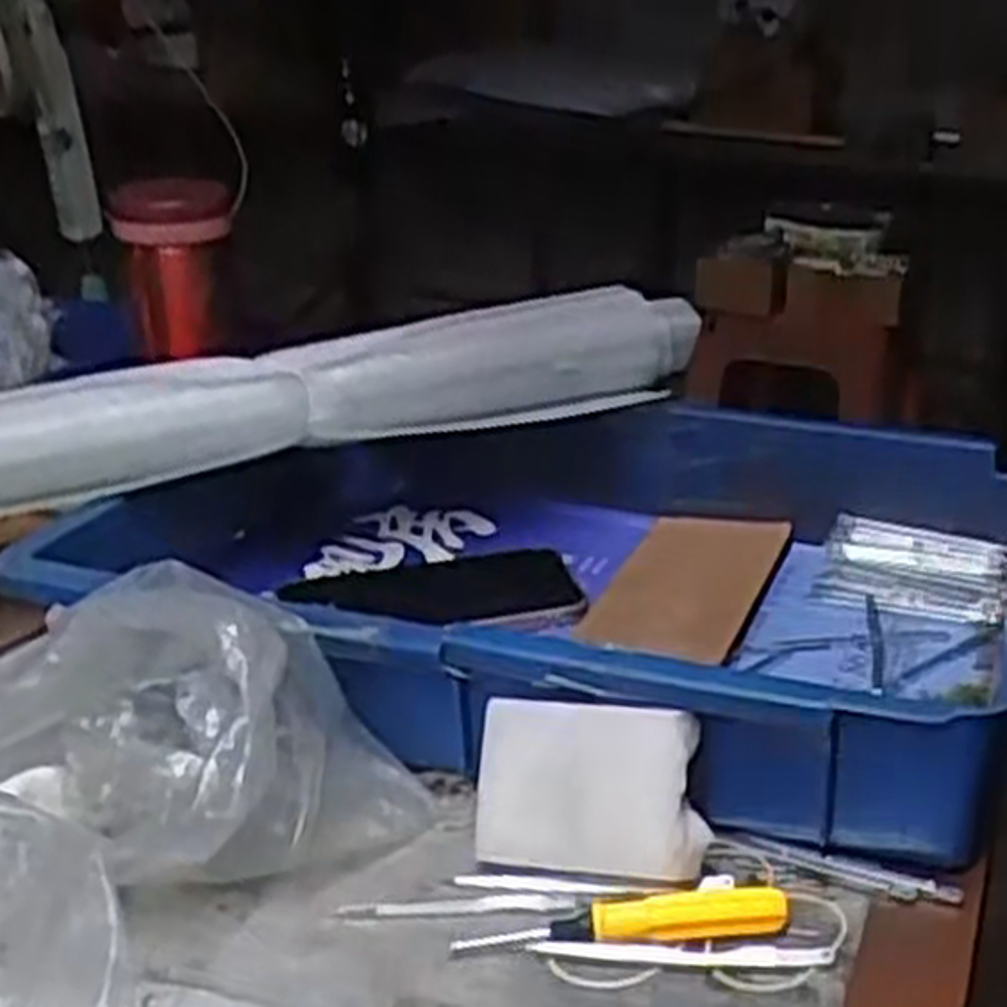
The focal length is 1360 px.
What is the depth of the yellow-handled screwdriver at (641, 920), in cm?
48.0
